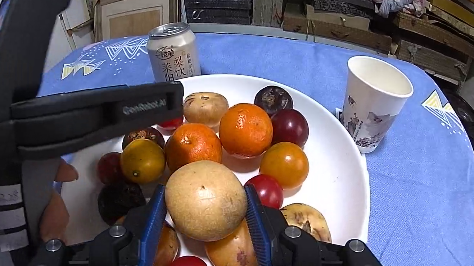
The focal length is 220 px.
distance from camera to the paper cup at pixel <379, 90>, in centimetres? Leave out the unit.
13.7
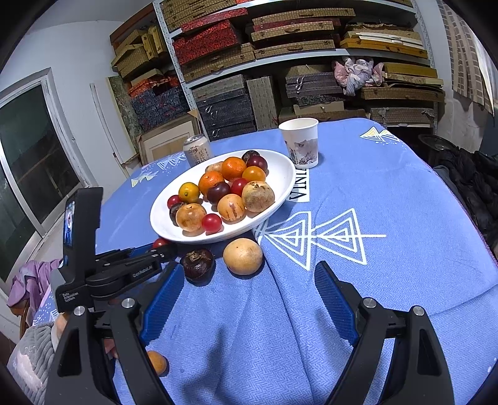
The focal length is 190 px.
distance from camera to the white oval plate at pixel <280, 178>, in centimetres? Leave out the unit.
31.5
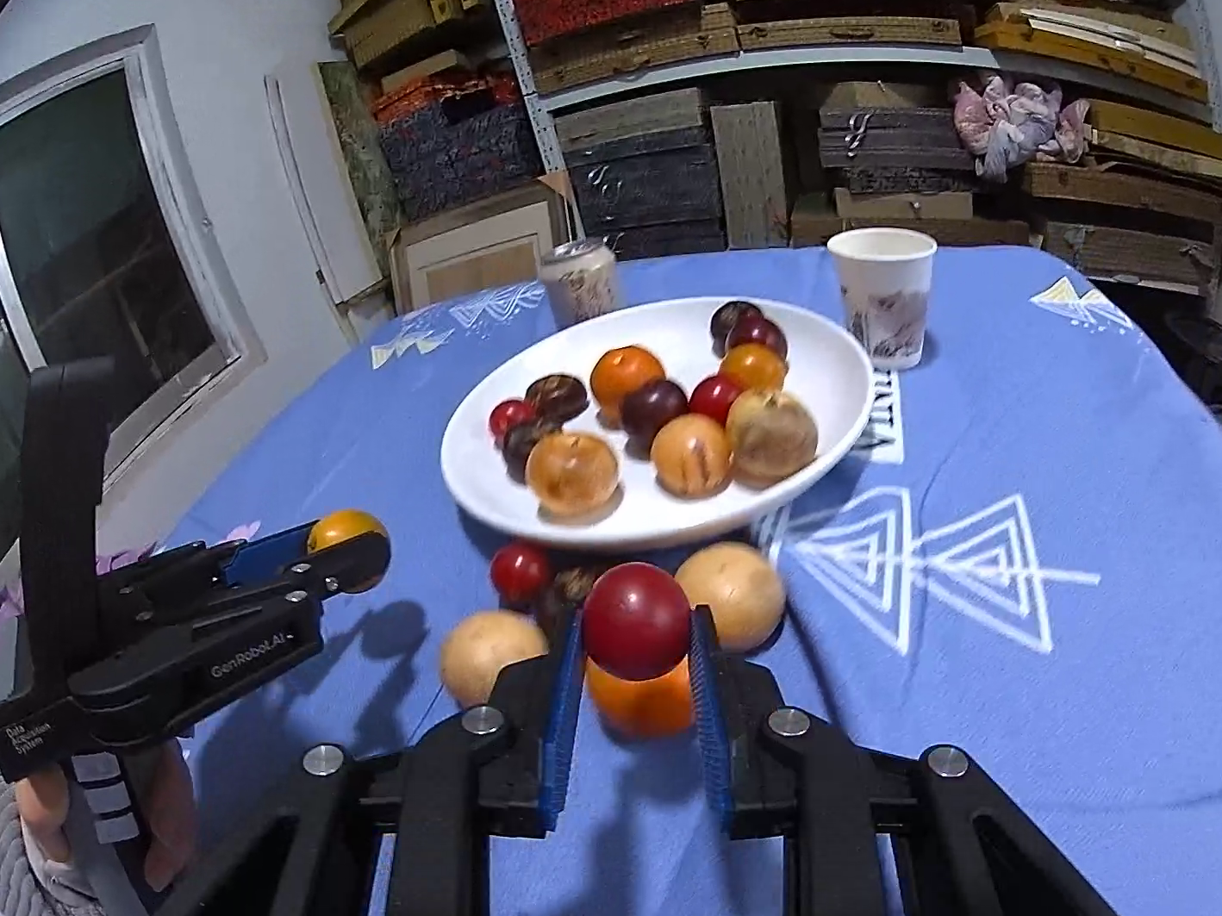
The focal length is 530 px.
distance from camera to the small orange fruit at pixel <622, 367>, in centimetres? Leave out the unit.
30.3
